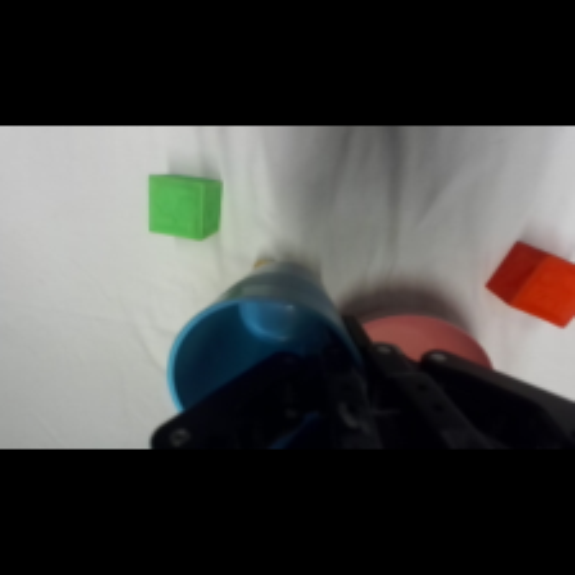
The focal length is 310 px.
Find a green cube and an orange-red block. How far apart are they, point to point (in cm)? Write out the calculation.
Green cube: at (183, 206), depth ≈ 30.6 cm
Orange-red block: at (537, 283), depth ≈ 28.0 cm
Gap in the image plane ≈ 33.7 cm
Depth gap = 30.6 − 28.0 = 2.6 cm
Distance = √(gap in the image plane² + depth gap²) = √(33.7² + 2.6²) = 33.8 cm
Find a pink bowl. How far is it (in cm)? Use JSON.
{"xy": [424, 337], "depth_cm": 36.2}
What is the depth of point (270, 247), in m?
0.36
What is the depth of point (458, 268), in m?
0.34
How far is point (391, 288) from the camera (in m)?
0.35
